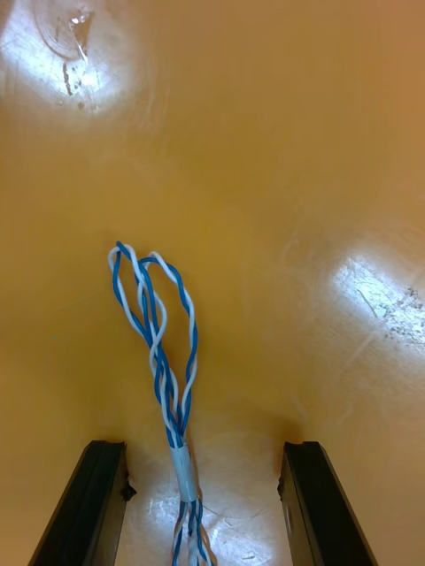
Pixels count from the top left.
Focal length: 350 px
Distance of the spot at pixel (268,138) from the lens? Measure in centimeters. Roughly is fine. Roughly 9 cm.
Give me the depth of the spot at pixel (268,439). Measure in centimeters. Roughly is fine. It's about 11 cm away.
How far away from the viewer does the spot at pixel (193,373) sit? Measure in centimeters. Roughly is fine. About 10 cm.
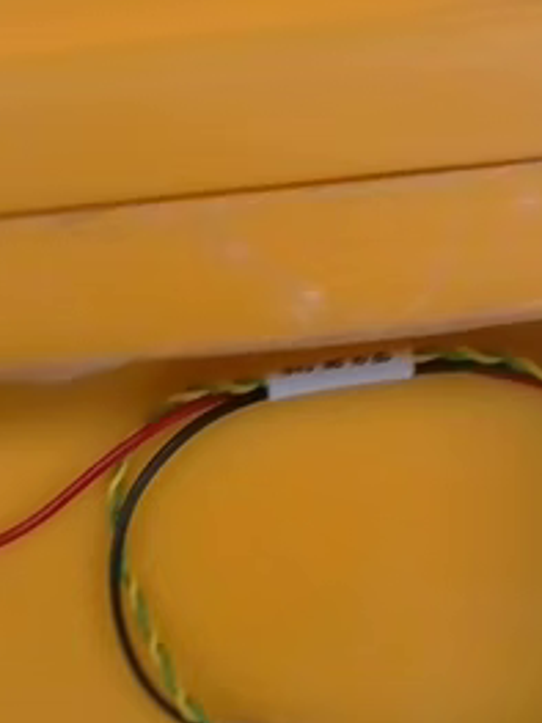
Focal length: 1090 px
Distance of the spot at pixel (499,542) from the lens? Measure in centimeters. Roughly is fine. Roughly 18 cm.
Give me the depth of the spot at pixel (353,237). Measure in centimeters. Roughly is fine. It's about 13 cm away.
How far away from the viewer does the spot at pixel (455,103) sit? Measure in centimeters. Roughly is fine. About 13 cm.
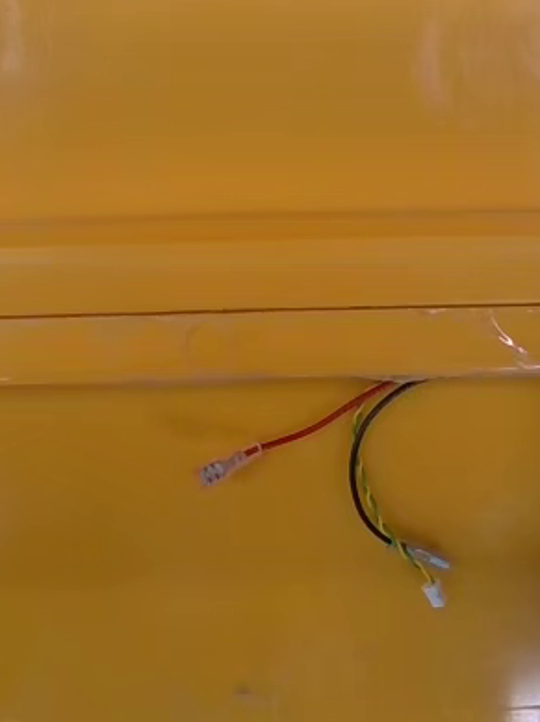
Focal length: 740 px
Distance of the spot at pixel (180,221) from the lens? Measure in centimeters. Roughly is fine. Roughly 22 cm.
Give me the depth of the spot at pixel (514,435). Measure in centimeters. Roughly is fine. It's about 24 cm away.
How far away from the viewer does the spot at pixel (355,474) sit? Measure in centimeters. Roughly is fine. About 24 cm.
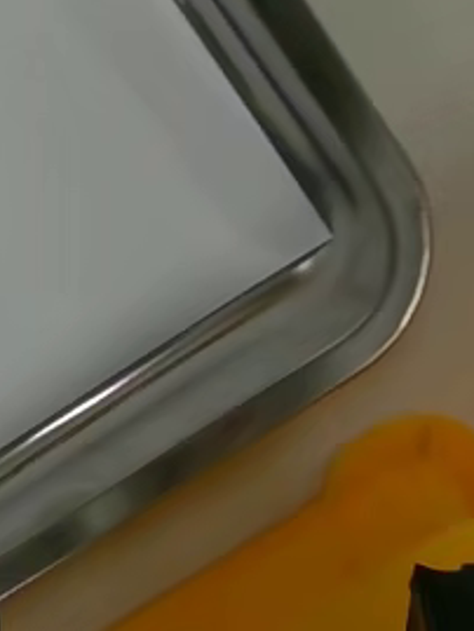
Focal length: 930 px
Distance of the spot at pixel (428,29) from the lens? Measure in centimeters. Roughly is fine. Roughly 24 cm.
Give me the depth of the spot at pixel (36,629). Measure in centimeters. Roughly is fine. It's about 30 cm away.
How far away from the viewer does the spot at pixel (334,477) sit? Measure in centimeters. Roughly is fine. About 28 cm.
